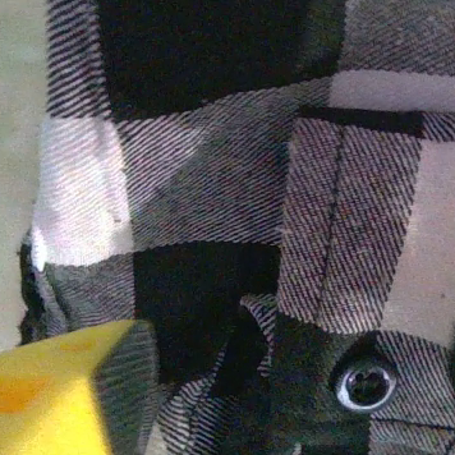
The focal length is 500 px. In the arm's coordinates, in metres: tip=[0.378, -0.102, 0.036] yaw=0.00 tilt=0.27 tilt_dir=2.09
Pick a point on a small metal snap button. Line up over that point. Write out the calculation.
Small metal snap button: pixel (366, 382)
Where the gripper would land: (300, 315)
Gap right in the picture ≈ 0.013 m
Gap up in the picture ≈ -0.012 m
Picture right, in the arm's axes = (cos(yaw), sin(yaw)) = (cos(0.00), sin(0.00)) = (1.000, 0.000)
Picture up, in the arm's axes = (-sin(yaw), cos(yaw)) = (0.000, 1.000)
Move = gap right * picture right + gap up * picture up = 0.013 * (1.000, 0.000) + (-0.012) * (0.000, 1.000) = (0.013, -0.012) m
Goal = tip + move = (0.378, -0.102) + (0.013, -0.012) = (0.391, -0.114) m
Distance to move = sqrt(0.013^2 + (-0.012)^2) = 0.018 m
Lined up to begin with (within 0.02 m)? 0.018 < 0.02, so yes
